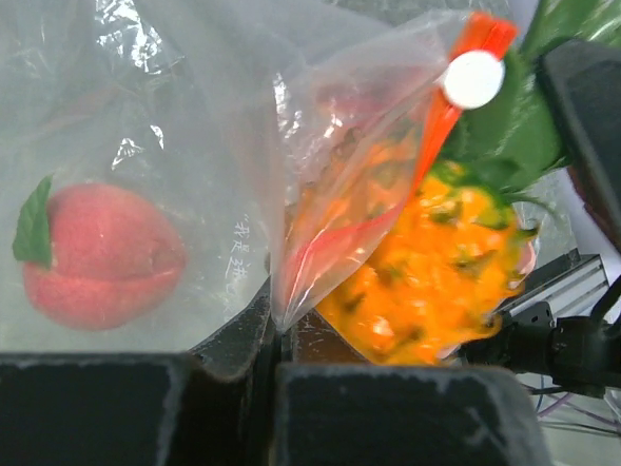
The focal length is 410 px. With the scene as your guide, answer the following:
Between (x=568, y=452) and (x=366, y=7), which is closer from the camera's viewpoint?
(x=366, y=7)

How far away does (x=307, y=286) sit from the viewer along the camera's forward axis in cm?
12.6

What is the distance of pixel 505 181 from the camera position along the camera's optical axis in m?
0.163

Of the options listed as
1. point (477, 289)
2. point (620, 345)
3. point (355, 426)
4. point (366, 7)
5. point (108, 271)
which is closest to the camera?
point (355, 426)

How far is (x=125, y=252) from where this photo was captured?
0.318 metres

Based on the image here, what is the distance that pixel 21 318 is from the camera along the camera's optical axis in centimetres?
30.7

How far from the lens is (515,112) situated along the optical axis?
154 millimetres

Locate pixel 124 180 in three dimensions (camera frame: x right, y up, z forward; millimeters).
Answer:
(-154, 43, 338)

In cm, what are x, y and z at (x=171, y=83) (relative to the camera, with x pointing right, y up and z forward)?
(-12.4, 13.3, 36.4)

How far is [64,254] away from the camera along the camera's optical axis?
0.302 m

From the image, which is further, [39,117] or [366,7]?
[366,7]

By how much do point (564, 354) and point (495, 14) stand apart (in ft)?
1.765

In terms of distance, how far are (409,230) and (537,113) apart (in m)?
0.069

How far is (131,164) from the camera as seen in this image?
343mm

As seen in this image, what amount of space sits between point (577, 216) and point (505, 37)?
0.733 metres

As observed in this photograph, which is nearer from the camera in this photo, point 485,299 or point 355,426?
point 355,426

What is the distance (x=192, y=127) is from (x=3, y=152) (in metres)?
0.146

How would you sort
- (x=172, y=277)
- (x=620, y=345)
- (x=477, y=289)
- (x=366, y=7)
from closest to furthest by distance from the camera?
(x=477, y=289) < (x=172, y=277) < (x=620, y=345) < (x=366, y=7)

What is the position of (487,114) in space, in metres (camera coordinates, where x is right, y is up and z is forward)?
(0.066, 0.044, 0.155)

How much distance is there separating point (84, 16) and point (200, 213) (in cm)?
20.3

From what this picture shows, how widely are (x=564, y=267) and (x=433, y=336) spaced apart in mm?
659

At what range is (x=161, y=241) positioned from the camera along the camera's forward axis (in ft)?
1.103

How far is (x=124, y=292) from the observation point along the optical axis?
1.029 feet
